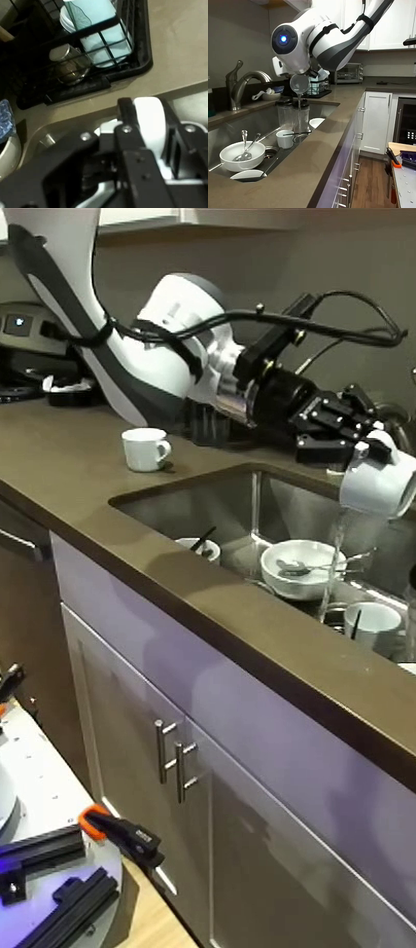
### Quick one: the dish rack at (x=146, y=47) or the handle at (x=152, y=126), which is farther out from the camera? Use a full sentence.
Ranking the handle at (x=152, y=126) and the dish rack at (x=146, y=47) by depth, the farther comes out as the dish rack.

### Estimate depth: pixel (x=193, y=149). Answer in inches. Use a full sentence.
The estimated depth of pixel (x=193, y=149) from the camera is 4.6 inches.

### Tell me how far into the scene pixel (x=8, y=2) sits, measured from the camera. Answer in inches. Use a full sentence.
From the lens, pixel (x=8, y=2) is about 31.3 inches away.

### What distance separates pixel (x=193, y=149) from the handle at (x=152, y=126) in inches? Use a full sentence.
The segment joining pixel (x=193, y=149) and the handle at (x=152, y=126) has a length of 1.2 inches.

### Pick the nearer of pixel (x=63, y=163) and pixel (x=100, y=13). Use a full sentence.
In the comparison between pixel (x=63, y=163) and pixel (x=100, y=13), the closer to the camera is pixel (x=63, y=163).

